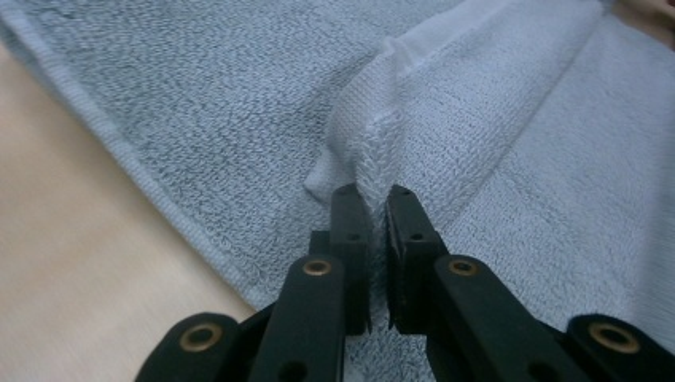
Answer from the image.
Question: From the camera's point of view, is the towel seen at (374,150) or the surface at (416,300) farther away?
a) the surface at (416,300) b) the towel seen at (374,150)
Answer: b

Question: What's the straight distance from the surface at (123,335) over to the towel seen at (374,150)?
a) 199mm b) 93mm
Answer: b

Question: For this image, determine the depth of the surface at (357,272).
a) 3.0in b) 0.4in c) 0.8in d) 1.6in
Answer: a

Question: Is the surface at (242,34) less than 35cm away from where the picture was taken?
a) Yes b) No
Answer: a

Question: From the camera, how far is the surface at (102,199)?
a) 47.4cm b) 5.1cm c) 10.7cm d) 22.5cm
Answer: c

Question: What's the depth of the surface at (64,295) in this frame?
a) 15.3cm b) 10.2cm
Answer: b

